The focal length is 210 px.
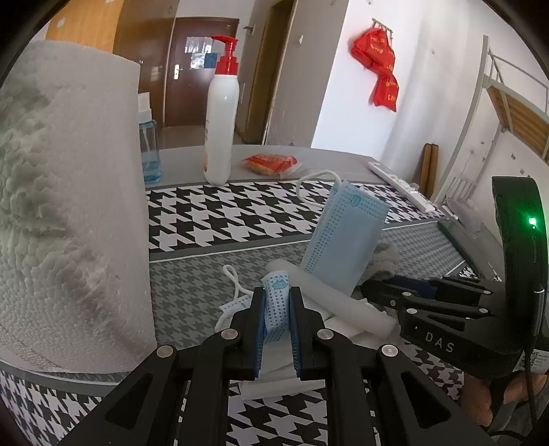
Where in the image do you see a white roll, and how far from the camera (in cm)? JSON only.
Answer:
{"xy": [329, 295], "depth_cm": 13.4}

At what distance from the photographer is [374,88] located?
106.8 centimetres

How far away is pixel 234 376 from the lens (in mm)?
61

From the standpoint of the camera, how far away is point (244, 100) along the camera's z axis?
2.446 meters

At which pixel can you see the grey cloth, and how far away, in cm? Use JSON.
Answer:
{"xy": [384, 261], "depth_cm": 15.2}

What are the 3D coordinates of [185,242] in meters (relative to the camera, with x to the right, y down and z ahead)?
(-0.085, 0.003, 0.186)

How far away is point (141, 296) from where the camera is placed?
0.357ft

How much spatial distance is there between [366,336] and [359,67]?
4.891ft

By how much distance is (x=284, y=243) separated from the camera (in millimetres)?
210

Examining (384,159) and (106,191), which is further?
(384,159)

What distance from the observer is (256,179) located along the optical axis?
0.980 feet

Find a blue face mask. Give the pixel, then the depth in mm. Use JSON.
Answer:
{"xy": [347, 233], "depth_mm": 129}

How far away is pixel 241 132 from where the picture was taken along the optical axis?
2701 mm

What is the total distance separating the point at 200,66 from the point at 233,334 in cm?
377.6

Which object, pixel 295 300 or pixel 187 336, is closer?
pixel 295 300

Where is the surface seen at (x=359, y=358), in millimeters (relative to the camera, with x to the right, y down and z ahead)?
(30, 44, 64)

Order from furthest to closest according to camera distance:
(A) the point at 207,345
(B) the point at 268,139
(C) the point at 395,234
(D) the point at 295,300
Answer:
(B) the point at 268,139 → (C) the point at 395,234 → (D) the point at 295,300 → (A) the point at 207,345

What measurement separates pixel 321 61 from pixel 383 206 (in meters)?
1.421

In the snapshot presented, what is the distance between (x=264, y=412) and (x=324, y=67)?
149.5 cm

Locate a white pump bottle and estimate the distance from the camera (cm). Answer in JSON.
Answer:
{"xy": [221, 120], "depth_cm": 21.2}

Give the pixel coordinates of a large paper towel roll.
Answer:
[69, 206]

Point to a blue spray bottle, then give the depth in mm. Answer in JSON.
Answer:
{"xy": [149, 151], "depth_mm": 229}

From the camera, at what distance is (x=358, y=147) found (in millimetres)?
1400
